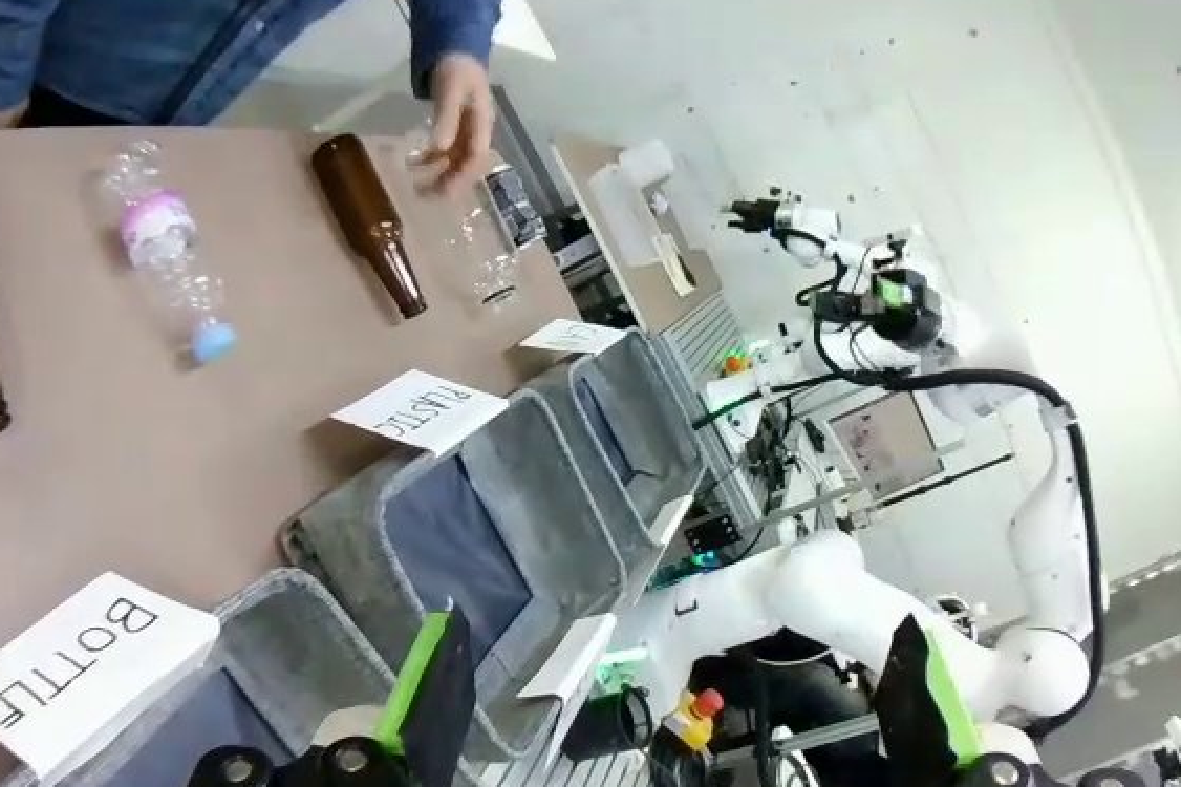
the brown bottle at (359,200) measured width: 2 in
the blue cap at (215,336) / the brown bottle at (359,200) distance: 10 in
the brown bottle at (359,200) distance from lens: 26 in
